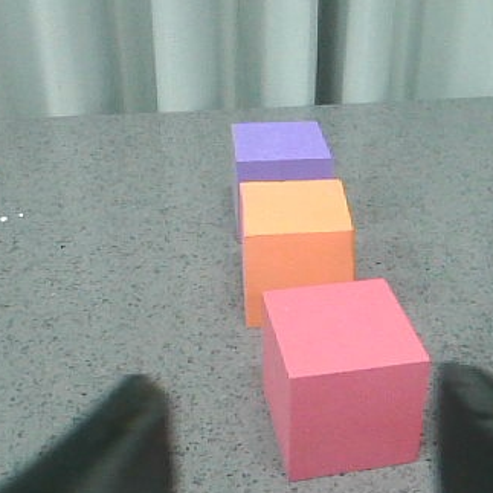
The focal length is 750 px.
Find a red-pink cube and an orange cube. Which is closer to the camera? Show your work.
Red-pink cube: at (347, 360), depth ≈ 30.8 cm
Orange cube: at (299, 234), depth ≈ 39.2 cm
Compare the depths: 30.8 < 39.2
Closer: red-pink cube
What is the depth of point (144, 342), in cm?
40.9
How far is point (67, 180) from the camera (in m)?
0.57
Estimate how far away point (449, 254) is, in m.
0.49
